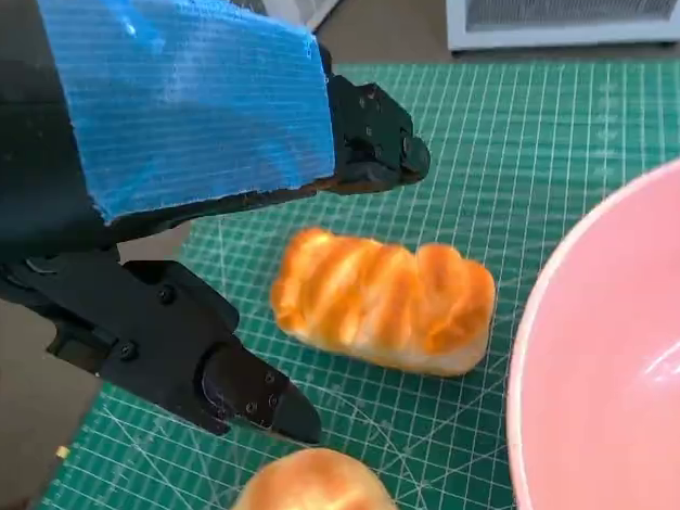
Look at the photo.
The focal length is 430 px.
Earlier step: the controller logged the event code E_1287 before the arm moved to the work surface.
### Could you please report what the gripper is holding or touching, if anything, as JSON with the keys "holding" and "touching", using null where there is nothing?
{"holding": null, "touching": null}

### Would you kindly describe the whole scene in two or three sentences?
A green cutting mat with white grid lines covers most of the work surface, and a golden-brown loaf with a ridged top lies near the middle. Part of a round bun shows at the bottom edge, and part of a pink bowl-like container fills the right side. Black gripper fingers, one with blue tape on it, reach in from the left.

### Tell me the distance between the camera and the round bun located at (310, 489).
0.158 m

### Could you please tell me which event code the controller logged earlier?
The controller logged event code E_1287.

### How far are the round bun located at (310, 489) and the golden bread loaf located at (385, 301) from each other?
0.083 m

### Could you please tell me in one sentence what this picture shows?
A black gripper with blue tape on it is above a green cutting mat, with a golden loaf, a round bun and a pink bowl-like container in view.

